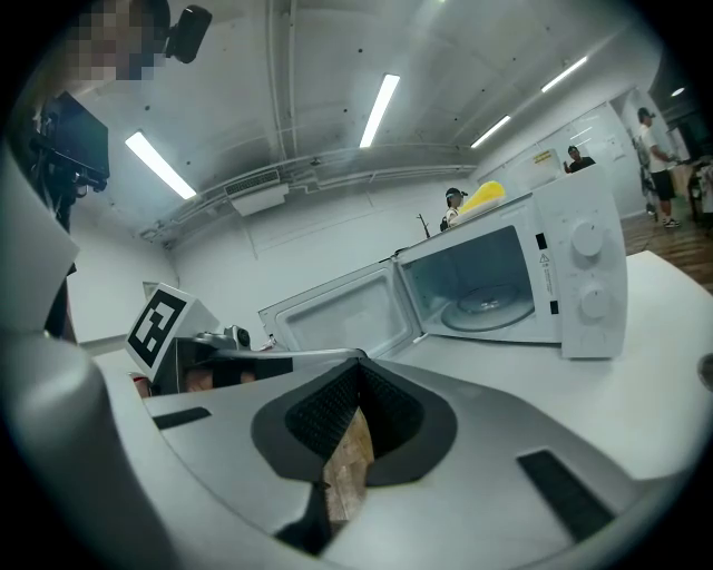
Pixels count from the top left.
> In terms of depth, which comes first from the camera: the spot at (243, 356) or the spot at (340, 183)?
the spot at (243, 356)
> Do you see a plate anywhere?
yes
> Give the depth of the spot at (333, 137) relative to the camera.
2.60 metres
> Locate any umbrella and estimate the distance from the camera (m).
no umbrella visible
